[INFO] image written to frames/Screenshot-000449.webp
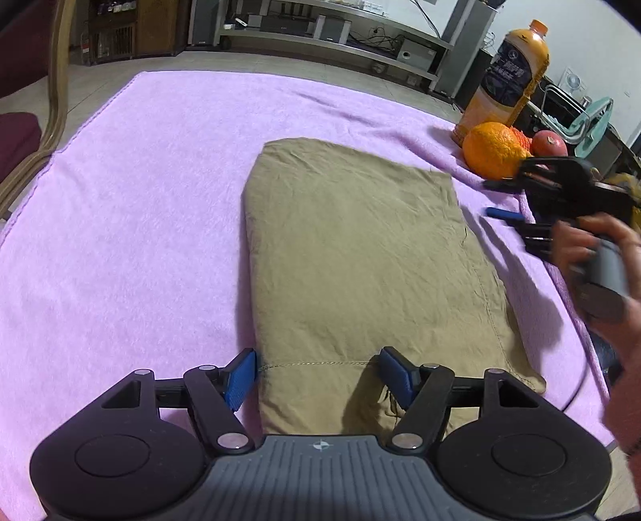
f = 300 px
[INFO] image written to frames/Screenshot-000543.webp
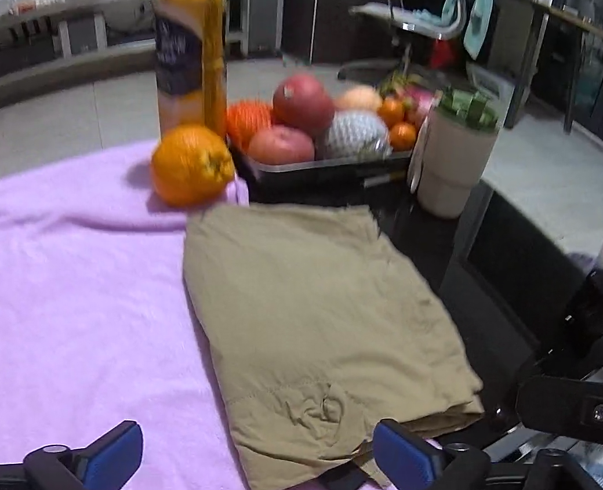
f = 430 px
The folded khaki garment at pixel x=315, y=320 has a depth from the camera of 332 mm.
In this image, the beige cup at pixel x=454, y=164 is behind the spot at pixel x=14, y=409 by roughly 182 mm.
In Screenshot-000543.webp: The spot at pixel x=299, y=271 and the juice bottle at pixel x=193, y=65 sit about 224 mm from each other.
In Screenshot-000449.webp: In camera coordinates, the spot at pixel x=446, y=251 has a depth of 230 mm.
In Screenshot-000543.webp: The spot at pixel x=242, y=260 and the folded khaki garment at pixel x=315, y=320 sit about 84 mm from each other.
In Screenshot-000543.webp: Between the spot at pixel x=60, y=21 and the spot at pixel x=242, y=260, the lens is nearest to the spot at pixel x=242, y=260.
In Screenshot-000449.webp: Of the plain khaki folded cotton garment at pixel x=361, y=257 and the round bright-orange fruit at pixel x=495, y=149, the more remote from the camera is the round bright-orange fruit.
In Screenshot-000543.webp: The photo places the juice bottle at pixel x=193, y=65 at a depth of 383 mm.
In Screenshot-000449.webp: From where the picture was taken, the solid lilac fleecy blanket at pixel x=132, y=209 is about 198 mm away.
